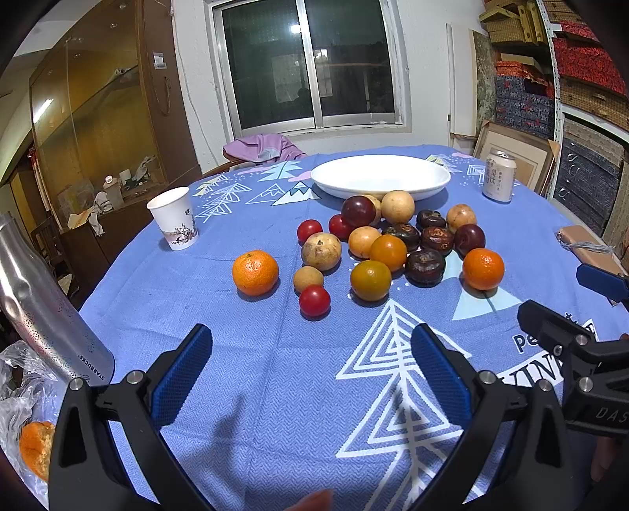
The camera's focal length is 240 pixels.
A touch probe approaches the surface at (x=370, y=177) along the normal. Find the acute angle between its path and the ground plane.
86°.
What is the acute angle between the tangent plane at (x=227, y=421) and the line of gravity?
90°.
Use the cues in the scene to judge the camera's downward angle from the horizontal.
36°.
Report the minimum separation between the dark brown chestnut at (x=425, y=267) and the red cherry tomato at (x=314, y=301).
81 millimeters.
